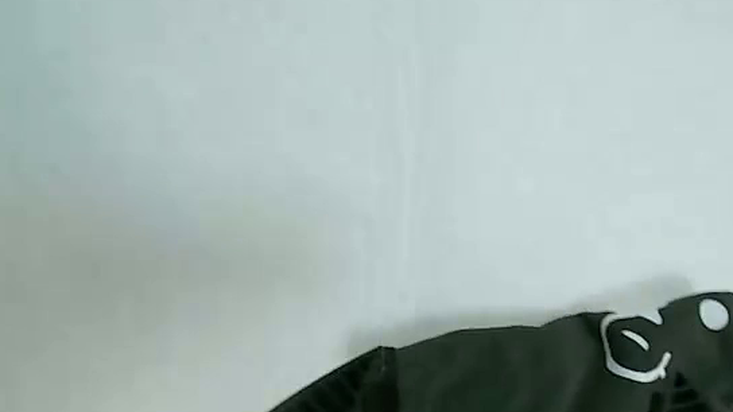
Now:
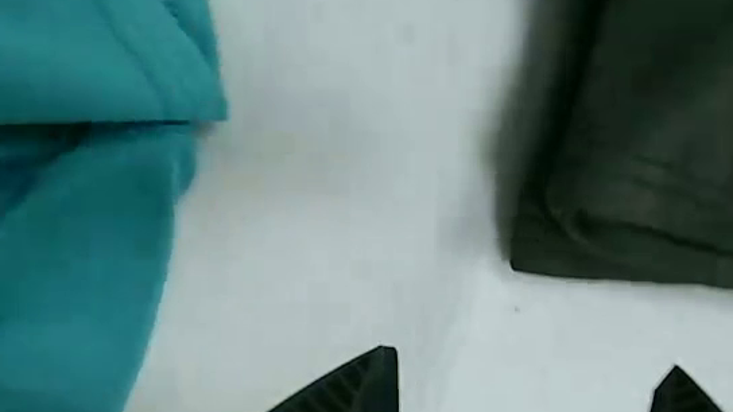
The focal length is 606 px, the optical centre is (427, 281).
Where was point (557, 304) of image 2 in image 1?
out of view
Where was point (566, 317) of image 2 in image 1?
out of view
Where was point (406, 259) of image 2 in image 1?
out of view
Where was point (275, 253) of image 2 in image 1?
out of view
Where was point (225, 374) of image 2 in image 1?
out of view
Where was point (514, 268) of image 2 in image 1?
out of view
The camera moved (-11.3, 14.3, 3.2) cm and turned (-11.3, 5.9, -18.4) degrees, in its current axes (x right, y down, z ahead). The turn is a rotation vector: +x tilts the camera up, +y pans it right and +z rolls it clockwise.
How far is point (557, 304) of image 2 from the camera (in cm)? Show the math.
Match in image 1: out of view, so can't triangulate
Depth ≈ 21.4 cm
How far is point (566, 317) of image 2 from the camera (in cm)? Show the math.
Match in image 1: out of view, so can't triangulate
Depth ≈ 21.5 cm
